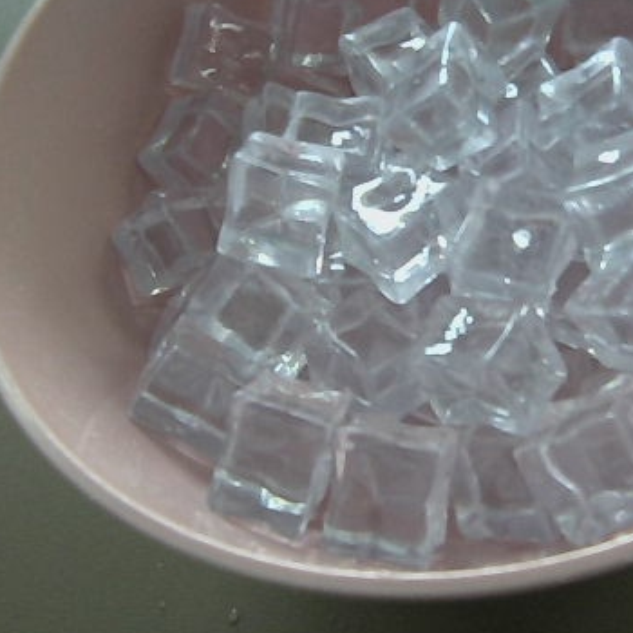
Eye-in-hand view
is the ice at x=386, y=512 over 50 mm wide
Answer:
No
